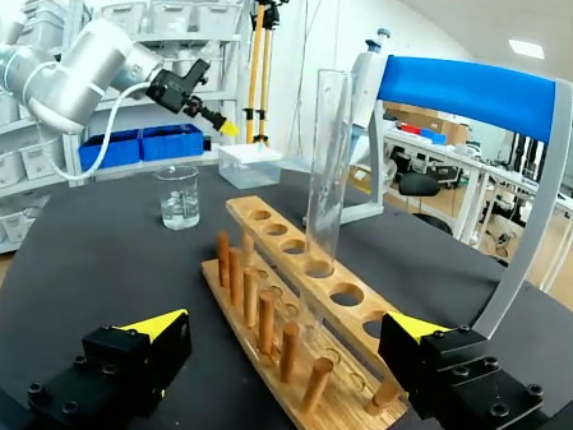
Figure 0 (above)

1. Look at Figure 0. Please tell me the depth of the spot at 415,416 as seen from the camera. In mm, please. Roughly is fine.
143 millimetres
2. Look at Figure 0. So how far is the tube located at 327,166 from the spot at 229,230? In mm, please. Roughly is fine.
272 millimetres
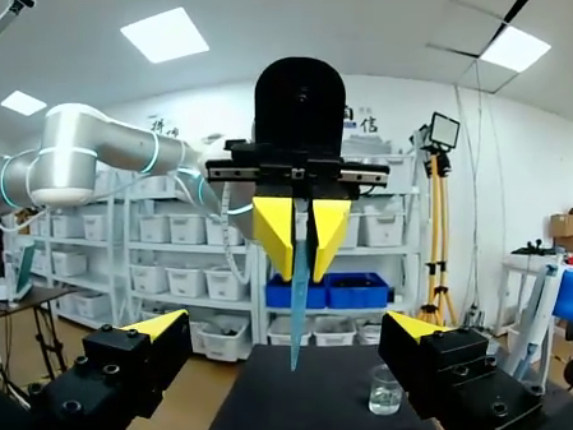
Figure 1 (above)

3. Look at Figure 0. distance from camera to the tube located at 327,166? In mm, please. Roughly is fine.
144 millimetres
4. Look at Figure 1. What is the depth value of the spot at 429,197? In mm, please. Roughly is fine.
1730 millimetres
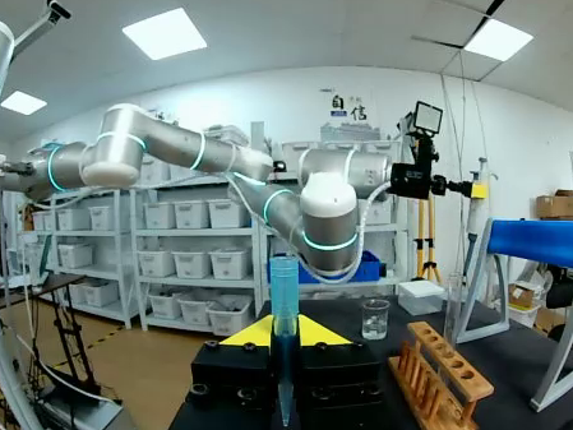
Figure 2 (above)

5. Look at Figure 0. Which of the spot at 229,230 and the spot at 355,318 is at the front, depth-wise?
the spot at 355,318
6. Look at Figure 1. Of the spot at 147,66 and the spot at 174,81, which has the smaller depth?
the spot at 147,66
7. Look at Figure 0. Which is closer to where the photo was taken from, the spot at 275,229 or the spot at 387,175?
the spot at 275,229
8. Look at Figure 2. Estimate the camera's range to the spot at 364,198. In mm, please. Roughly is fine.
505 millimetres
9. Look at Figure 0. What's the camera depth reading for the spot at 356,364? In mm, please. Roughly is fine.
182 millimetres
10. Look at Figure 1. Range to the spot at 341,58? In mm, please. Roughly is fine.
2172 millimetres
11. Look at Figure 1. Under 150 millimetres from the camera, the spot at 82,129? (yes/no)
no
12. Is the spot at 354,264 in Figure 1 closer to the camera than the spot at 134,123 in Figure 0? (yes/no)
no
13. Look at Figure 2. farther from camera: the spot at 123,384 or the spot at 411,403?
the spot at 123,384
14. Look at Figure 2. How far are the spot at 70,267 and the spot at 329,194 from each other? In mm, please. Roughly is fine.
3122 millimetres
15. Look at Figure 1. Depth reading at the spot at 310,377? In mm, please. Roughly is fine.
528 millimetres
